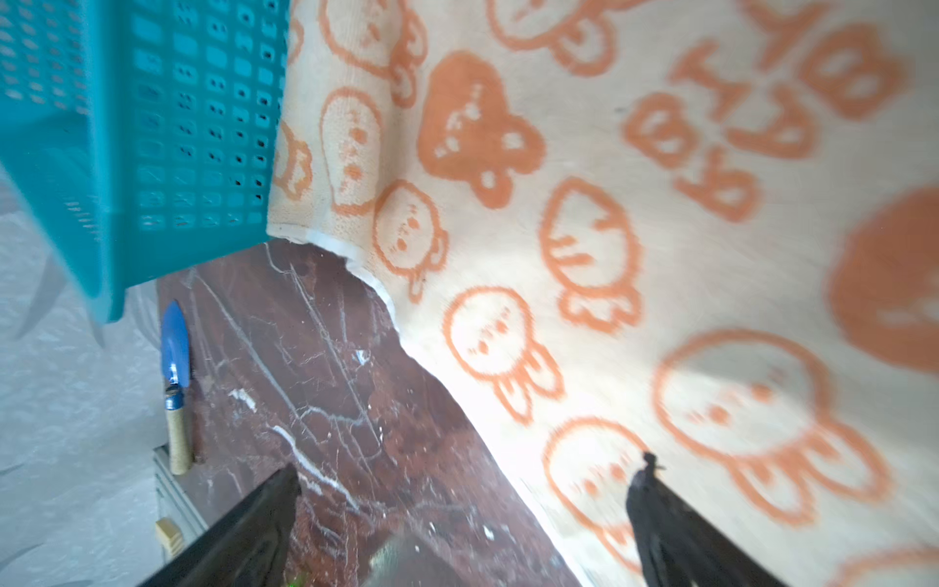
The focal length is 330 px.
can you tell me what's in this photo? a close view from a gripper camera of a cream cloth with orange cartoon animal prints, lying on a dark reddish-brown marbled surface beside a teal plastic basket, with a small blue-bladed tool off to the left.
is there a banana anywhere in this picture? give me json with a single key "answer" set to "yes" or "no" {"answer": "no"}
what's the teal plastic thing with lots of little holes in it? it's a plastic basket.
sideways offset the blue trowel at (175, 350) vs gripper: 12.7 inches to the left
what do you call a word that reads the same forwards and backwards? a palindrome
